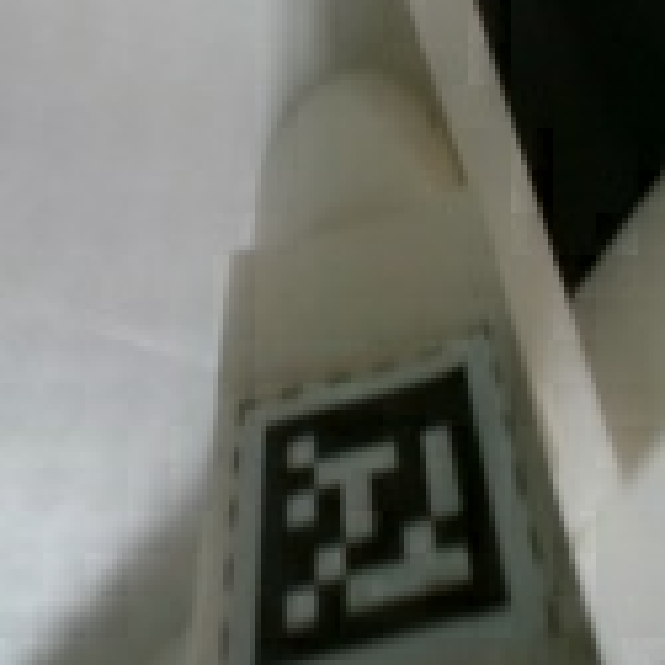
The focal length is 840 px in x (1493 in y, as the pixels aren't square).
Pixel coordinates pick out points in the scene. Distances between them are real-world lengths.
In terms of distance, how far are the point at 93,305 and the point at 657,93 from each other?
0.288ft

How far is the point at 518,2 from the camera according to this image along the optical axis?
12.0cm

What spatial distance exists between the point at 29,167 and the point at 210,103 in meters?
0.03

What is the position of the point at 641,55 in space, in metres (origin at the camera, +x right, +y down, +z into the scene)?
(0.045, -0.023, 0.122)

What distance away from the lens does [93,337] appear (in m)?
0.13

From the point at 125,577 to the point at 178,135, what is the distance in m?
0.05

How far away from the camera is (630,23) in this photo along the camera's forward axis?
0.12 m

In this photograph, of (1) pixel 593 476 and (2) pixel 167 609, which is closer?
(1) pixel 593 476

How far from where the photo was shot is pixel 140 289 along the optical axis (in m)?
0.13

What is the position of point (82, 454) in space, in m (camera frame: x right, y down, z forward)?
(-0.041, 0.011, 0.140)

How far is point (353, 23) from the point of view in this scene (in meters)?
0.12

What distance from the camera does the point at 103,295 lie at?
13.2 cm

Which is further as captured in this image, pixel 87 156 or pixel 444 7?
pixel 87 156

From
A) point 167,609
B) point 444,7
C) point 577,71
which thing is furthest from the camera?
point 167,609

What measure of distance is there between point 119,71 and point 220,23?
0.01 metres

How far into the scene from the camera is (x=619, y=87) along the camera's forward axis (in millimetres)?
124

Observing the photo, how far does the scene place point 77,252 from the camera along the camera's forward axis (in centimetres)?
13.0

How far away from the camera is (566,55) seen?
4.81 inches

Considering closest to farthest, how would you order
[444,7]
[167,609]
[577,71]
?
1. [444,7]
2. [577,71]
3. [167,609]

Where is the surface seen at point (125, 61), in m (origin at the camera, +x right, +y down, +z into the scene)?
(-0.030, -0.022, 0.122)
